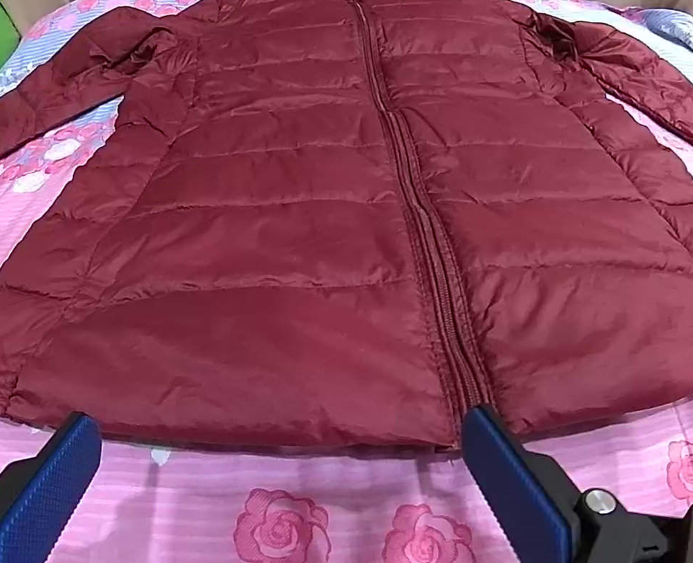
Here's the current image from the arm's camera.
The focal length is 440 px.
greater camera distance (the spot at pixel (12,338), the spot at pixel (116,491)) - The spot at pixel (12,338)
the spot at pixel (519,153) distance from viewpoint - 296 millimetres
Euclidean distance the spot at pixel (519,153) to the spot at pixel (322,411) - 236 millimetres
the spot at pixel (322,411) range from camera - 164 millimetres
depth reading for the spot at pixel (449,151) - 297 millimetres
depth to the spot at pixel (73,404) - 158 millimetres
lens-to-spot at pixel (203,112) distance - 356 millimetres
distance the spot at pixel (203,112) to the spot at pixel (449,151) - 214 millimetres
